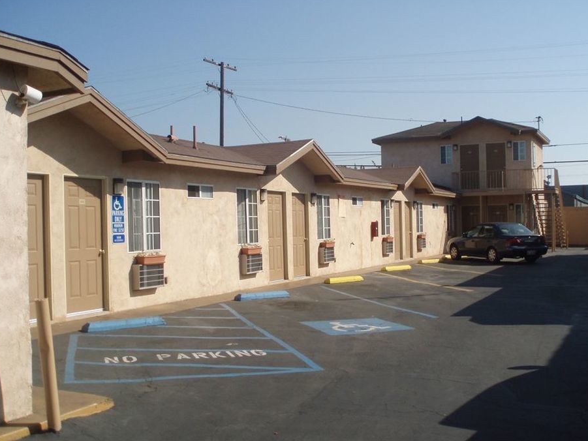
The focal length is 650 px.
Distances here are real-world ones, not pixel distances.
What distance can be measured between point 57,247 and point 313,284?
807cm

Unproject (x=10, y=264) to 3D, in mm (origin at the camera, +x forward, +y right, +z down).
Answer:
(5971, -2590, 402)

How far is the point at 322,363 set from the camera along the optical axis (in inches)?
340

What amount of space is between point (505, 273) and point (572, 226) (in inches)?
787

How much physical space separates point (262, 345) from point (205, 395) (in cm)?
268

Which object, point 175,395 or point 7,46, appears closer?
point 7,46

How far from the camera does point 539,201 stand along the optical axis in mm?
35470

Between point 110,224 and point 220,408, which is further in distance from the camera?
point 110,224

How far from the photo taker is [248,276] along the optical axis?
16.5 meters

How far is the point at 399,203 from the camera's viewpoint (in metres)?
26.7

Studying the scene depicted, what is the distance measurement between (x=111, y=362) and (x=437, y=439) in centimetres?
473

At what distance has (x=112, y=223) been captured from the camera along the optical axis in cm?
1228

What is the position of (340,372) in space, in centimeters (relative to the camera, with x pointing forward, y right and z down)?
(807, 59, 190)

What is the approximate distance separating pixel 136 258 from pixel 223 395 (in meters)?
6.27

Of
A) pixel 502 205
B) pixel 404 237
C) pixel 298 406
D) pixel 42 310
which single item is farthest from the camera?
pixel 502 205

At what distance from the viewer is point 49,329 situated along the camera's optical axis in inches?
231

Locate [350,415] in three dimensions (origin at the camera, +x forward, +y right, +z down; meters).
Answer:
(6.31, 0.55, 1.91)

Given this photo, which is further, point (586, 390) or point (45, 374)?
point (586, 390)

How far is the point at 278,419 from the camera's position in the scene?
624 cm

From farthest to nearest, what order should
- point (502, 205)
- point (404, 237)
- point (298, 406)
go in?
point (502, 205), point (404, 237), point (298, 406)

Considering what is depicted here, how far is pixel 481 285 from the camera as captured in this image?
17.5 metres

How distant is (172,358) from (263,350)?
1.31 m

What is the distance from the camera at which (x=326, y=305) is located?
13942 mm
